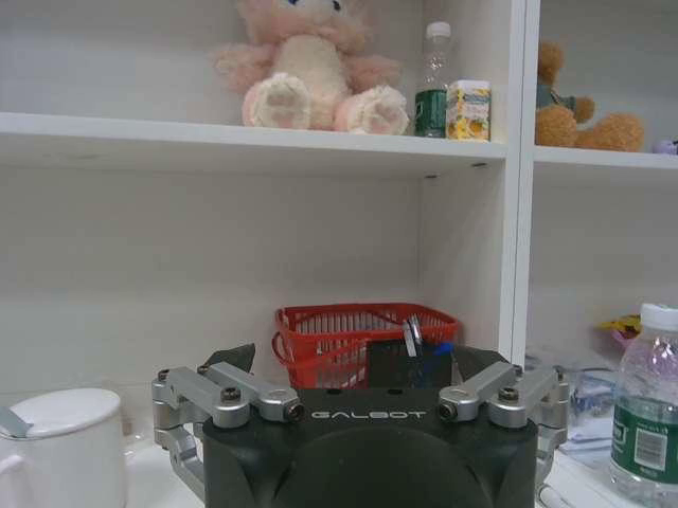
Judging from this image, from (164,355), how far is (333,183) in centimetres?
38.0

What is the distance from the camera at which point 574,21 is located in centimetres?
75.3

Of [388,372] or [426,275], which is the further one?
[426,275]

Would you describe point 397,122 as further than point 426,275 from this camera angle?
No

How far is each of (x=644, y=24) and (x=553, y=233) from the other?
437mm

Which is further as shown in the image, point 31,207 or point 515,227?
point 31,207

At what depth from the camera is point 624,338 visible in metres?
0.742

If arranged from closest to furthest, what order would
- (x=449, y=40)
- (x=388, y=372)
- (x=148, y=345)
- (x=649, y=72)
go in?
1. (x=388, y=372)
2. (x=449, y=40)
3. (x=148, y=345)
4. (x=649, y=72)

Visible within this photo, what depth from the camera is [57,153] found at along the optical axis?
18.44 inches

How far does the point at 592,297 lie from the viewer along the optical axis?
816mm

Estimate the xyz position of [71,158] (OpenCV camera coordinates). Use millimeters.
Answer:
(-320, -121, 501)

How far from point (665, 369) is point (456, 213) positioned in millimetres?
313

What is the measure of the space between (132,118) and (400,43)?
445 mm

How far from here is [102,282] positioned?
61.4cm

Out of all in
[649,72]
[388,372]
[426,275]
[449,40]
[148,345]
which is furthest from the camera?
[649,72]

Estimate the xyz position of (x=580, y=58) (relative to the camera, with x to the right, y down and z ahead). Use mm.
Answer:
(458, -370, 762)

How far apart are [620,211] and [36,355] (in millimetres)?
1054

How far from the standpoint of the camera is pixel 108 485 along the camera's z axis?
1.108 feet

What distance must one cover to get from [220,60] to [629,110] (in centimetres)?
77.2

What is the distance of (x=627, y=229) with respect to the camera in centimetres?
82.2

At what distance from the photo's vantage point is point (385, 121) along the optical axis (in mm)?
473

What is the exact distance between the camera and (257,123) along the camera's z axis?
44.2 centimetres

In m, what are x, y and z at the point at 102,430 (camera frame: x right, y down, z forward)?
(-0.187, 0.140, 0.331)
